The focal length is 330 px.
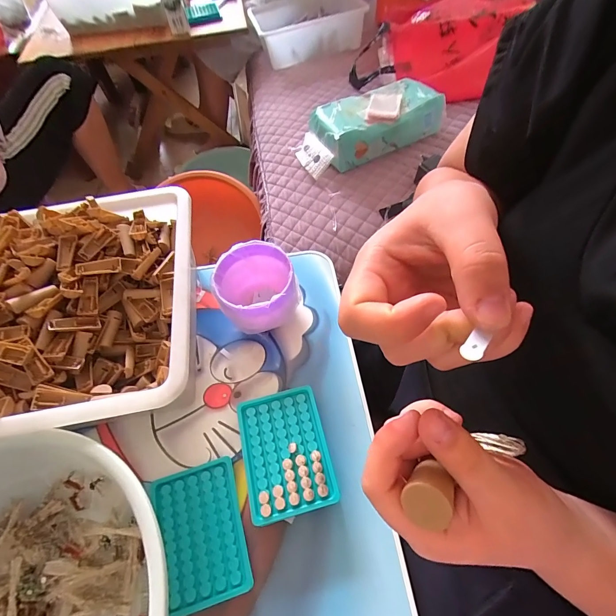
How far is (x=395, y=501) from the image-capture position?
6.12 inches

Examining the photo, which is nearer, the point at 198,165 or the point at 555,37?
the point at 555,37

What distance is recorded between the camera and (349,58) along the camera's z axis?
1.101 meters

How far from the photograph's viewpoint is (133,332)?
0.421 meters

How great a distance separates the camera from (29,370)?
358 millimetres

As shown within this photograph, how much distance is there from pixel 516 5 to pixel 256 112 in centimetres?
76.7

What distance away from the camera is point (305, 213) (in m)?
0.722

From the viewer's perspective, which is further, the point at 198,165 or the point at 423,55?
the point at 198,165

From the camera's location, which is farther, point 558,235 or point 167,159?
point 167,159

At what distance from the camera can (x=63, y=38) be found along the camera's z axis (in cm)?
98.8

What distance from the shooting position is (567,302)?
0.668 ft

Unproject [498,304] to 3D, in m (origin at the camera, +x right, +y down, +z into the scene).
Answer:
(0.074, -0.001, 0.130)

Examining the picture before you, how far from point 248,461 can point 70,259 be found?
0.343 m

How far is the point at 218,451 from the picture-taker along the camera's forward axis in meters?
0.418

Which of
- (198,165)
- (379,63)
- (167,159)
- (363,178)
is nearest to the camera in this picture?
(363,178)

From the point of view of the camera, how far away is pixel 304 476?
364mm

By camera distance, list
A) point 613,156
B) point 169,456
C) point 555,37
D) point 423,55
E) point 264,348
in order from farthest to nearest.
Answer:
point 423,55 > point 264,348 > point 169,456 > point 555,37 > point 613,156

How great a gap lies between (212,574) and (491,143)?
484 mm

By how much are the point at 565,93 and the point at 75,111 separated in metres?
1.277

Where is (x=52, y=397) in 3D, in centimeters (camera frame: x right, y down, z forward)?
(-26.4, 9.2, 34.6)

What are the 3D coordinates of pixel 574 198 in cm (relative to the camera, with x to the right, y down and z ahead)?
(16.5, -6.8, 20.7)

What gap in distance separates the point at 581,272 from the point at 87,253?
1.658 feet

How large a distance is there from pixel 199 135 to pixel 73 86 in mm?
621
